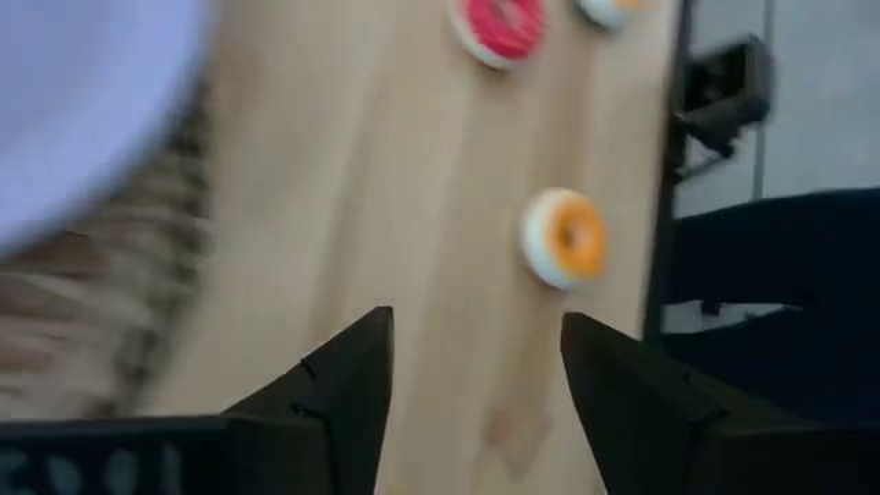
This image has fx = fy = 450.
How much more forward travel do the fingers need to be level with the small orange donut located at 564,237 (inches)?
4.3

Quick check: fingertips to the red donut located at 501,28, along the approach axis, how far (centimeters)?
13.4

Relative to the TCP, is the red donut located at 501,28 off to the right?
yes

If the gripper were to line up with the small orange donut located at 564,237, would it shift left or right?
right

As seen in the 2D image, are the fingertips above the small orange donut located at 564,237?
no

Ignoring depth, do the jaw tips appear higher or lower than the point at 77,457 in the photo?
higher

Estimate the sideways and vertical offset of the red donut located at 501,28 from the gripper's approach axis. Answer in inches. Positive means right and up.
[0.6, 3.3]

